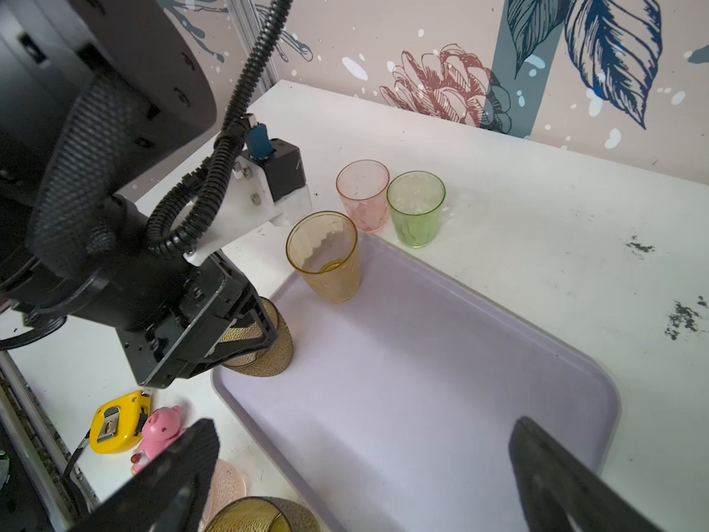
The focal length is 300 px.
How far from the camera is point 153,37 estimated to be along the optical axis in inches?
3.90

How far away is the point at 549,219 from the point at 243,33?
0.74 meters

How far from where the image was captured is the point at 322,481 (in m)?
0.30

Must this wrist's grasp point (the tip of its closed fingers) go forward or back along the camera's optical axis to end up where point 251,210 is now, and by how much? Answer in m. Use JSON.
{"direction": "forward", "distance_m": 0.093}

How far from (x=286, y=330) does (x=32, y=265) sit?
0.767ft

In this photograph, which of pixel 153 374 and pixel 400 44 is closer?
pixel 153 374

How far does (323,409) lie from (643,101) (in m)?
0.56

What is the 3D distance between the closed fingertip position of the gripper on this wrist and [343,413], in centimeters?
25.6

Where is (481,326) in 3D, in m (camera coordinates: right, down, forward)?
(0.151, 0.067, 0.349)

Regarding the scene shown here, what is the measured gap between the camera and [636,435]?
0.902 ft

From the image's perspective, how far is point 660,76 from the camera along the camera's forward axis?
36.4cm

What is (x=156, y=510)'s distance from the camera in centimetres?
7.1

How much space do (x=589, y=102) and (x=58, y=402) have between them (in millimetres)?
826

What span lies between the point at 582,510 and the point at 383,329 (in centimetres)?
30.7

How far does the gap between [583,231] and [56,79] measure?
0.49 metres

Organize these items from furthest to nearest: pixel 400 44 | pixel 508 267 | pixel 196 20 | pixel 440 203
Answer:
pixel 196 20, pixel 400 44, pixel 508 267, pixel 440 203

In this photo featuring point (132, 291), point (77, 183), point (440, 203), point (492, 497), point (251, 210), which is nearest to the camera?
point (77, 183)

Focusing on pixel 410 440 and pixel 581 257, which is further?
pixel 581 257

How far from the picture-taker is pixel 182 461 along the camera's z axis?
0.261ft

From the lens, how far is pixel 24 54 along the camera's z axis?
74 mm

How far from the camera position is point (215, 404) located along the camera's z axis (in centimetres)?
36.2

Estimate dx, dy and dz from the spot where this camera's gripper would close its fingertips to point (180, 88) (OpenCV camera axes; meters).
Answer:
(-0.061, -0.105, 0.006)

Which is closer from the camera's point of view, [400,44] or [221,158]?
[221,158]

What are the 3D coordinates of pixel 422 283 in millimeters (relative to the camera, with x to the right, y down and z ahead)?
(90, 22, 392)

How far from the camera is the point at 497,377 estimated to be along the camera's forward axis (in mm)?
319

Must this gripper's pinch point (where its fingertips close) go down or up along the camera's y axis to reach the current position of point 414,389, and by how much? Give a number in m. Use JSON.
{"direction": "down", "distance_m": 0.077}

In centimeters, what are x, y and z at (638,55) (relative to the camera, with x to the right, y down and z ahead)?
(36.1, -25.1, 36.3)
